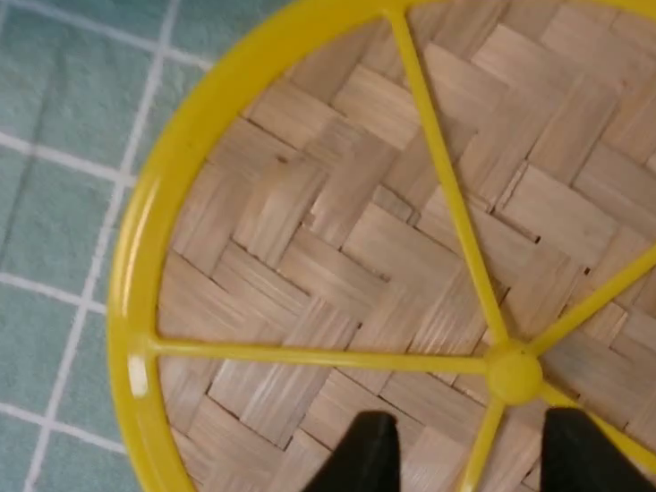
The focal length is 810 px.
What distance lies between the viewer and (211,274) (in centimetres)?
23.1

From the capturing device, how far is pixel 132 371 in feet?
0.779

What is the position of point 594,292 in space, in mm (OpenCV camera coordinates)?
(69, 12, 204)

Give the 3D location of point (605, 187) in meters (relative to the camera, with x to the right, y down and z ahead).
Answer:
(0.072, -0.015, 0.205)

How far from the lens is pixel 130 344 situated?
23.7cm

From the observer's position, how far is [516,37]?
213 millimetres

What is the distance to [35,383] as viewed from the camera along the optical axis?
264mm

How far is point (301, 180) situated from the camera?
0.723 ft

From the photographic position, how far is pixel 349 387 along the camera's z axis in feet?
0.720

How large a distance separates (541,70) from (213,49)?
0.096 m

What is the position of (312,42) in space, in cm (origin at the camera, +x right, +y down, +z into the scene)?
(-0.4, -5.5, 22.4)

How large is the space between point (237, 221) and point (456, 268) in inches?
2.44

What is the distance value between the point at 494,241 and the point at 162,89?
109 millimetres

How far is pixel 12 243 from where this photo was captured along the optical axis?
0.260 metres

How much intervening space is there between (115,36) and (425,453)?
150mm

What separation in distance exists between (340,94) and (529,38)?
2.07 inches

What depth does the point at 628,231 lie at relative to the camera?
204mm

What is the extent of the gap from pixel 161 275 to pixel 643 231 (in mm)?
132
